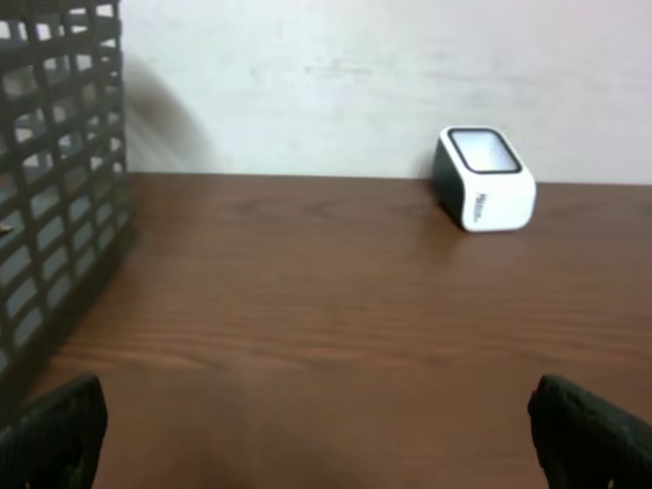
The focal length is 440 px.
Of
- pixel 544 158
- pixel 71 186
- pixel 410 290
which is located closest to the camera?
pixel 71 186

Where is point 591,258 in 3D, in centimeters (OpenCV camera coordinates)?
(28.1, 1.5, 47.3)

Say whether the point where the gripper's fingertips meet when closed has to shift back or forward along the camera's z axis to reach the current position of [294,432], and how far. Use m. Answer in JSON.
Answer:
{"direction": "forward", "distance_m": 0.180}

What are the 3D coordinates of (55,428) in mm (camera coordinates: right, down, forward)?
(-50, 34, 79)

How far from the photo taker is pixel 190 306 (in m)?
0.37

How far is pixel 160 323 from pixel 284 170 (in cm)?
32.4

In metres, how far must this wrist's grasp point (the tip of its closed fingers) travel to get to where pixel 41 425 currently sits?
0.05

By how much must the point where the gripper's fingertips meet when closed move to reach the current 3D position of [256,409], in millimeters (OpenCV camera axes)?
(-42, 75, 193)

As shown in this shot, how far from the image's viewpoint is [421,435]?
28.0 cm

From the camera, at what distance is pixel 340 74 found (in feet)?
1.81

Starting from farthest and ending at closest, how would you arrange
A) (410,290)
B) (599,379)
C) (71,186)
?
1. (410,290)
2. (599,379)
3. (71,186)

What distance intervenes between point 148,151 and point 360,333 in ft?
1.30

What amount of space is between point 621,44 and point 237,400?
24.83 inches

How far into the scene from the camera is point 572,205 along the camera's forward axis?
582mm

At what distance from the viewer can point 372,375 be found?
319 mm

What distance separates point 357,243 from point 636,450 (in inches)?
16.05

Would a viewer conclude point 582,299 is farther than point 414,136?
No

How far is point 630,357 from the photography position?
35.0 centimetres

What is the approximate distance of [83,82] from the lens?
30.4cm

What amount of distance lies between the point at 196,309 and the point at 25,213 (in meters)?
0.15

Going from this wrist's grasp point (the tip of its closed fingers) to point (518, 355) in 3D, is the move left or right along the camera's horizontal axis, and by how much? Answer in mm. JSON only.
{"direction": "right", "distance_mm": 153}

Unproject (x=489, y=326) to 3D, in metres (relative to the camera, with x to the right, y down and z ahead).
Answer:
(0.136, 0.069, 0.372)

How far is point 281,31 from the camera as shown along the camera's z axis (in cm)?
51.8

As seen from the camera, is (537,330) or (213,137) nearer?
(537,330)

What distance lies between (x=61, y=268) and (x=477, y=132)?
463 millimetres

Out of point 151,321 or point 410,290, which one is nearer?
point 151,321

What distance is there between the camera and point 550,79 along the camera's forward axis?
58.6cm
